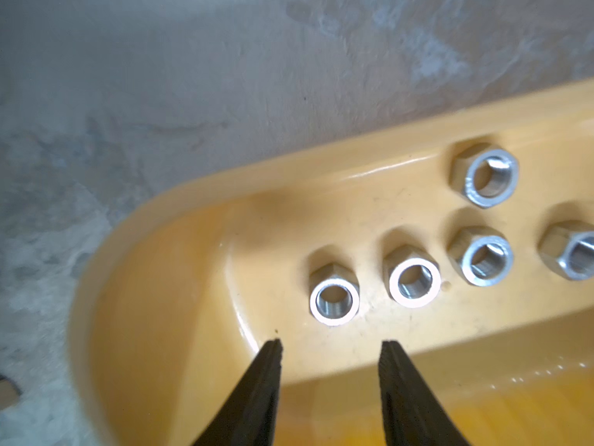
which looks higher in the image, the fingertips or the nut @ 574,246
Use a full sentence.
The nut @ 574,246 is higher in the image.
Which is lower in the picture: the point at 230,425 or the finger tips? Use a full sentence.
In the picture, the point at 230,425 appears lower than the finger tips.
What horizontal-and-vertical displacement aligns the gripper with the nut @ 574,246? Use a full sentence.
Centering the claw on the nut @ 574,246 means moving it 11.0cm right and 1.9cm up.
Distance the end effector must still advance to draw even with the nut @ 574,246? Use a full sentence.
Moving straight along its axis, the tool tip reaches the level of the nut @ 574,246 after 3.7cm.
